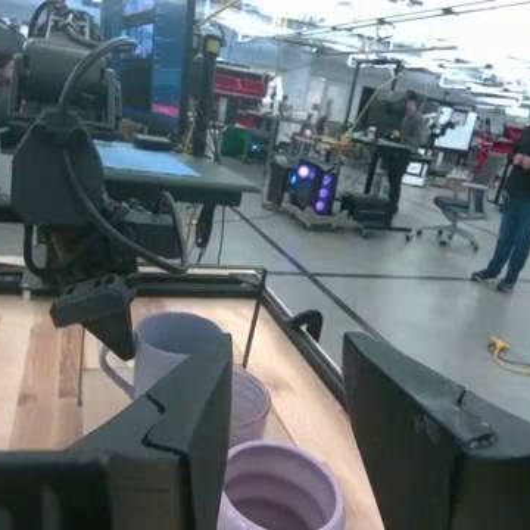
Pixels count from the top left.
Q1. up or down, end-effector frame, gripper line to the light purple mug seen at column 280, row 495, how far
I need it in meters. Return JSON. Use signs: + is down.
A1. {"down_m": 0.203}

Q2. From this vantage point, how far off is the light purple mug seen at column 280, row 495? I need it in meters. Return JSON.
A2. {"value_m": 0.323}

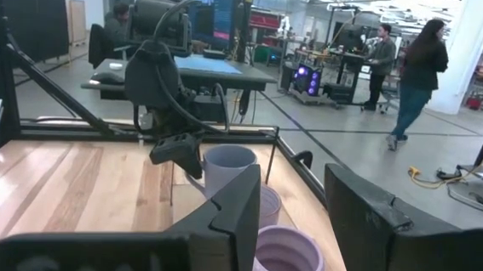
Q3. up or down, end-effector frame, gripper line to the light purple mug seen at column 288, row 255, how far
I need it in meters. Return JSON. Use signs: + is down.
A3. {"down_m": 0.200}

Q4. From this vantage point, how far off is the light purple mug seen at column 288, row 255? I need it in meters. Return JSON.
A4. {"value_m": 0.323}

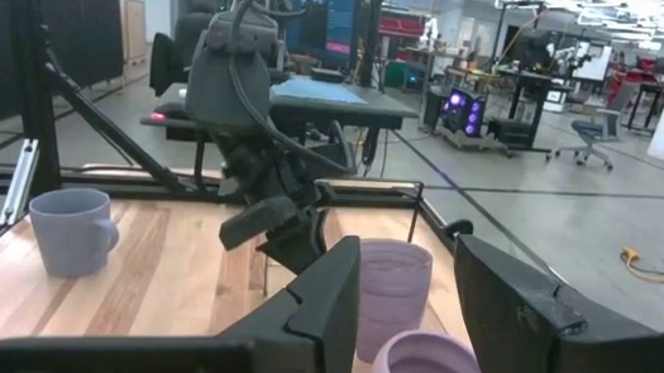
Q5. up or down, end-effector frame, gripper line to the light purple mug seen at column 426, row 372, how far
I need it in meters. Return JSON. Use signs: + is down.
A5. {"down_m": 0.199}

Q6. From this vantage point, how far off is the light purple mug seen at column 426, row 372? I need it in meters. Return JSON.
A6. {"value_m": 0.321}

